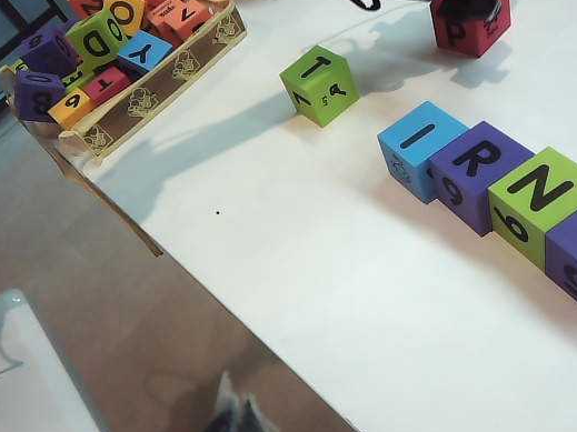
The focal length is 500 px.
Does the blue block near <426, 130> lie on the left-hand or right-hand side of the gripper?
right
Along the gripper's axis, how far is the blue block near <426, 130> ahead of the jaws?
about 30.4 centimetres
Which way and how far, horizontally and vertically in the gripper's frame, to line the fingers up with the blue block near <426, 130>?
right: 11.1 centimetres and down: 6.8 centimetres
